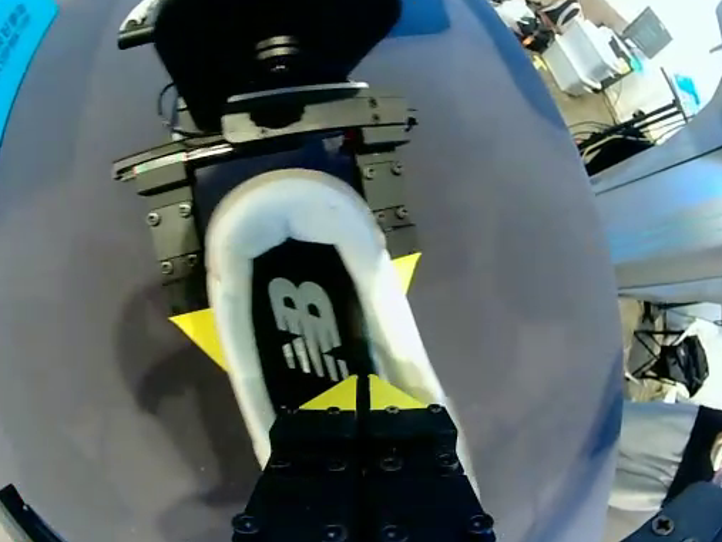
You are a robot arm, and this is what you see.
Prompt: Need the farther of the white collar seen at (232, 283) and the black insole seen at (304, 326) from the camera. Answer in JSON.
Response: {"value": "black insole"}

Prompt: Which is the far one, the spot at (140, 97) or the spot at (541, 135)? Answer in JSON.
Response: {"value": "spot at (541, 135)"}

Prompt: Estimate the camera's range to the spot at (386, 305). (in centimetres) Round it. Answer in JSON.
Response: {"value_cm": 10}

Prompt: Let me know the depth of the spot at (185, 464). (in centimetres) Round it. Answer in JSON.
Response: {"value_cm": 15}

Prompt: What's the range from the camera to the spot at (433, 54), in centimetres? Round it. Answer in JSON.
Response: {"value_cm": 23}

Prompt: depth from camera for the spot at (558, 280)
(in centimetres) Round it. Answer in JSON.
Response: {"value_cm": 23}

